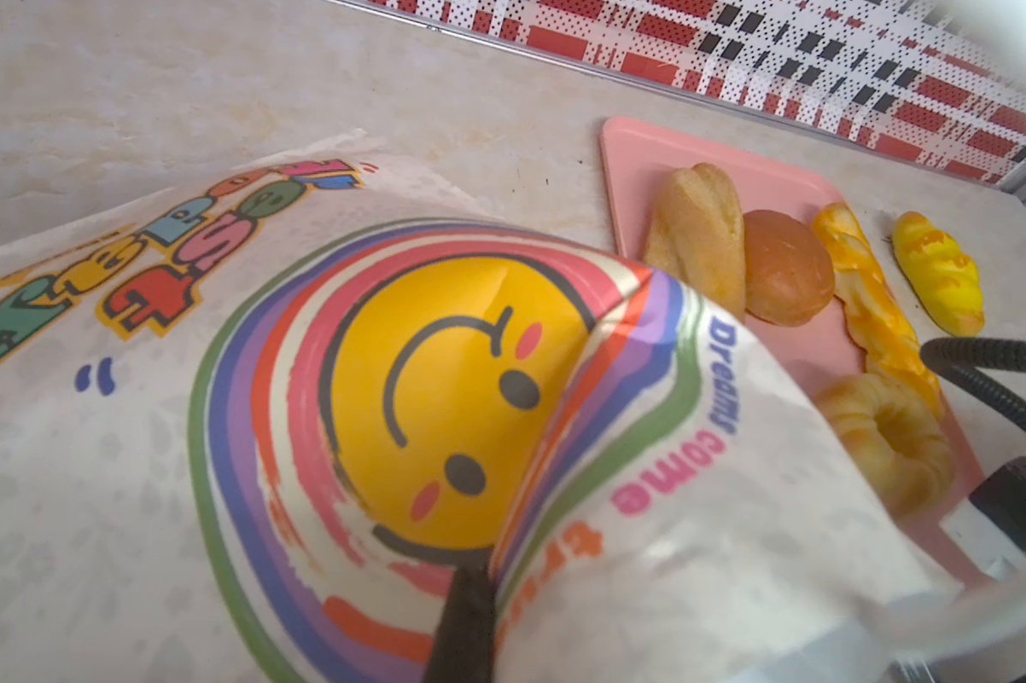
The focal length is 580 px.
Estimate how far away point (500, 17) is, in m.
0.613
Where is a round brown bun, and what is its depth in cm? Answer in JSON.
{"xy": [789, 264], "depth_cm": 43.9}
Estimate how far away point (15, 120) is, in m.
0.353
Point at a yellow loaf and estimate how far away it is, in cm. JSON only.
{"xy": [943, 274], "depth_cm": 52.9}
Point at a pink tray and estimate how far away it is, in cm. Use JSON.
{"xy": [647, 151], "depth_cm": 53.8}
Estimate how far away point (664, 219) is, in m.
0.435
